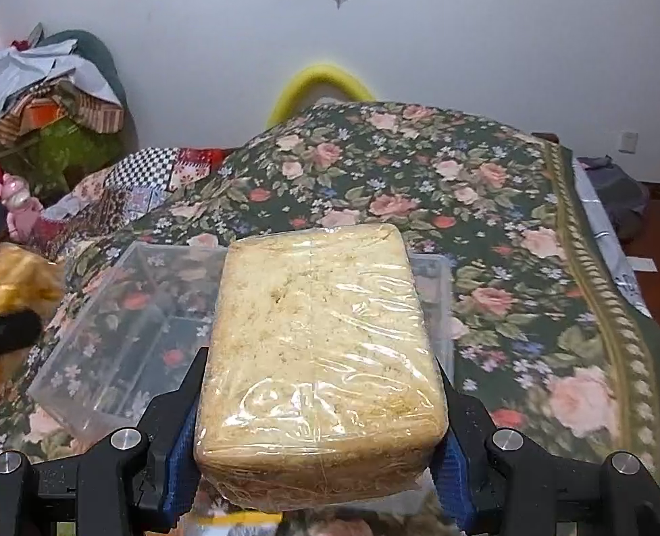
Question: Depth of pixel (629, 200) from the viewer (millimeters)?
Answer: 1183 mm

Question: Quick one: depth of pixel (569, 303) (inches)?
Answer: 13.7 in

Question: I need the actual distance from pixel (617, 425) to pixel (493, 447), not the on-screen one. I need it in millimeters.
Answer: 224 mm

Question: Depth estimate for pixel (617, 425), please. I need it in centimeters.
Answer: 21.5 cm

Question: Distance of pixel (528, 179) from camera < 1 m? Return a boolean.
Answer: True

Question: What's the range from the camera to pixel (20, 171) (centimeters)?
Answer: 132.7 cm

